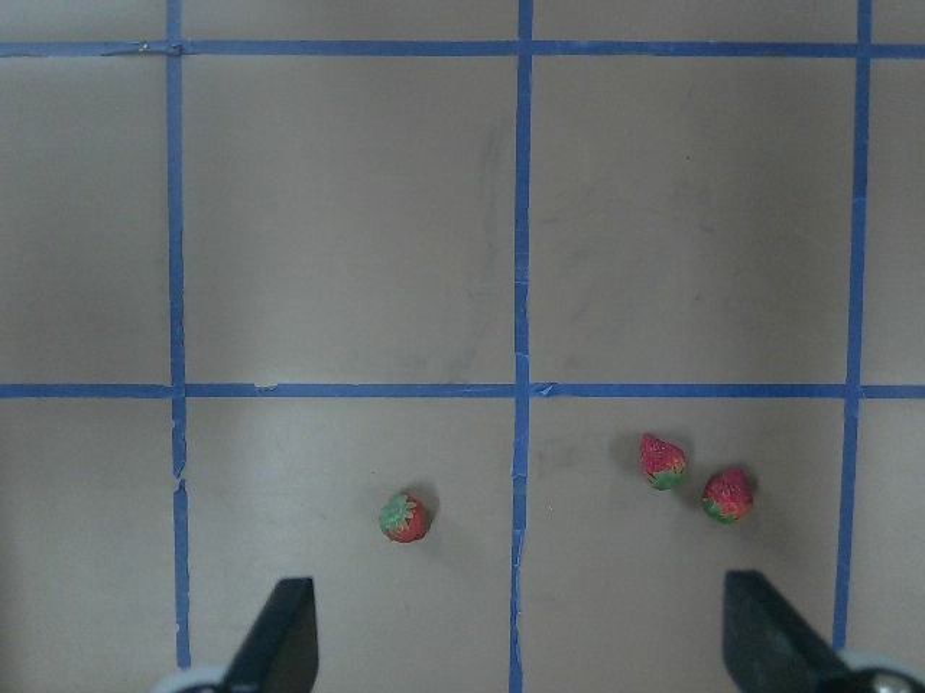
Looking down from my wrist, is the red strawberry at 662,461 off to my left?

Nope

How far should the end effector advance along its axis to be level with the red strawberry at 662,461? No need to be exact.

29 centimeters

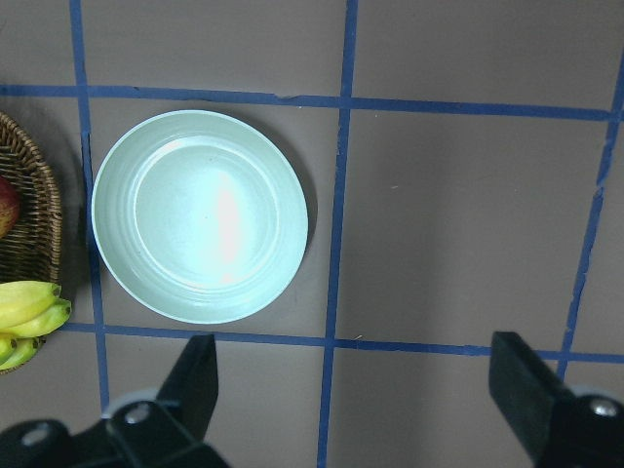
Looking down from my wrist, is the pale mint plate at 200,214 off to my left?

Yep

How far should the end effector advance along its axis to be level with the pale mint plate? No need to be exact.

27 centimeters

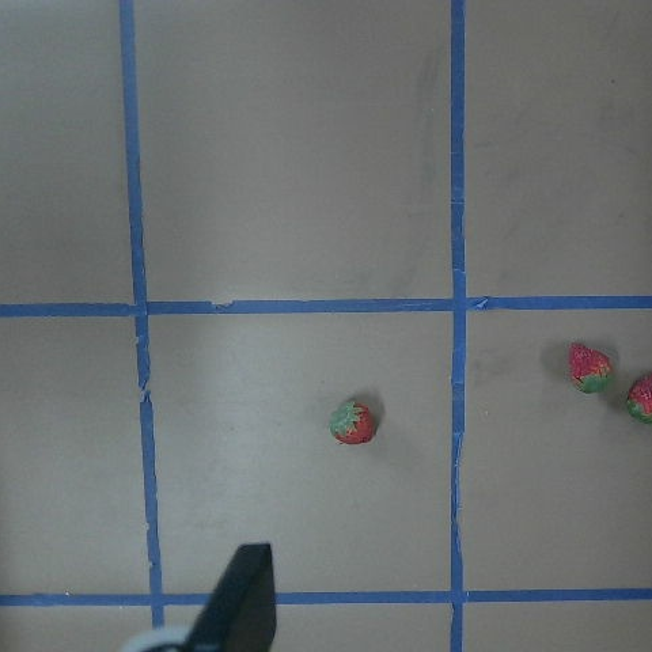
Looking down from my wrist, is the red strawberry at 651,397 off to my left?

Nope

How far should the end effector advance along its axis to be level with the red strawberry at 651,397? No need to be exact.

30 centimeters

